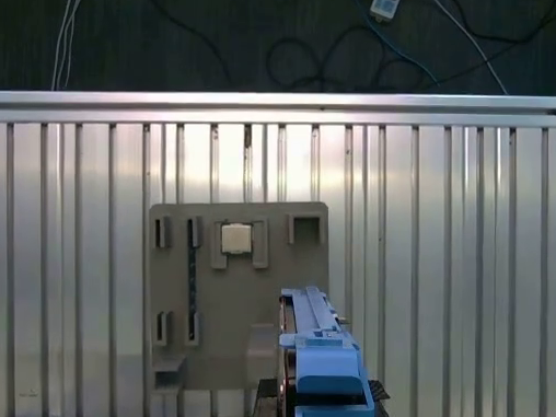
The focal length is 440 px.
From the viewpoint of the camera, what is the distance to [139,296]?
1.673 ft

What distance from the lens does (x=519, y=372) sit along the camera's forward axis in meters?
0.505

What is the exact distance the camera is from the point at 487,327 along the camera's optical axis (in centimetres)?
50.7

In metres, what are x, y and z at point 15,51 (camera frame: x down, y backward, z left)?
(-0.486, -1.387, 0.815)

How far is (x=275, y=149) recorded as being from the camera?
51.8 cm

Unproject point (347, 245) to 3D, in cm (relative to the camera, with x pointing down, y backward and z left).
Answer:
(4.5, -51.5, -8.3)

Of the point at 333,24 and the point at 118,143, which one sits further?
the point at 333,24

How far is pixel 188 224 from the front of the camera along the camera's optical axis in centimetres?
48.4

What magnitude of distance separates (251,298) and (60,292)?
0.226m

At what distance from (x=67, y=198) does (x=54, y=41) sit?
3.622 feet

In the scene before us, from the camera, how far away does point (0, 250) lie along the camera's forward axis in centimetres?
51.3

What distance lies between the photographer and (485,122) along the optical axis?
20.37 inches

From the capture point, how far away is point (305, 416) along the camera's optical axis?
11.2cm

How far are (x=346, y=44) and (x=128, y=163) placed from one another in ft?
3.447

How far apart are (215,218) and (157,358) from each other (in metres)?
0.176

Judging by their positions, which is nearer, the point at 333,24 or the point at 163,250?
the point at 163,250

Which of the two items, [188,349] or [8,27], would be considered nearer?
[188,349]

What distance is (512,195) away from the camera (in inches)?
20.39

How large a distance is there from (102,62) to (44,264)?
41.19 inches

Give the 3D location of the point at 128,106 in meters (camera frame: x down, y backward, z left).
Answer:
(-0.120, -0.523, 0.176)

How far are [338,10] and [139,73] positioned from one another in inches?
25.67
